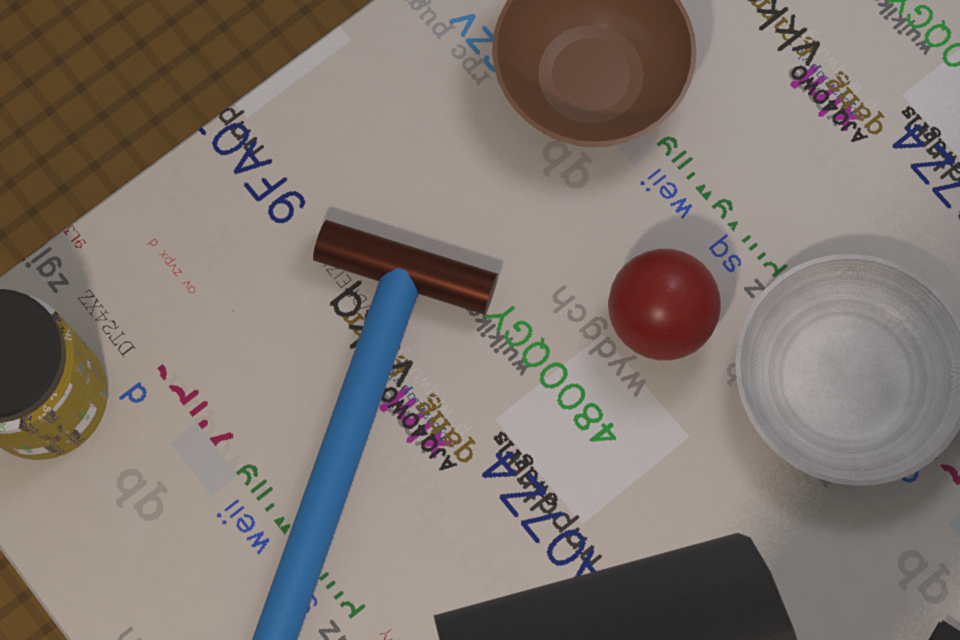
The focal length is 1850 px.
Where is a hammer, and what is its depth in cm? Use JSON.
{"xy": [359, 398], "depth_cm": 109.1}
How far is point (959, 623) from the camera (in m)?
1.08
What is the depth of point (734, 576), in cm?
46.8
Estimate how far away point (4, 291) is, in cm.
101.3
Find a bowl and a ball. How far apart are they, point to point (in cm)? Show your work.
Bowl: at (851, 369), depth ≈ 111.5 cm
Ball: at (664, 304), depth ≈ 106.2 cm
Gap in the image plane ≈ 12.4 cm
Depth gap = 111.5 − 106.2 = 5.3 cm
Distance = √(gap in the image plane² + depth gap²) = √(12.4² + 5.3²) = 13.5 cm
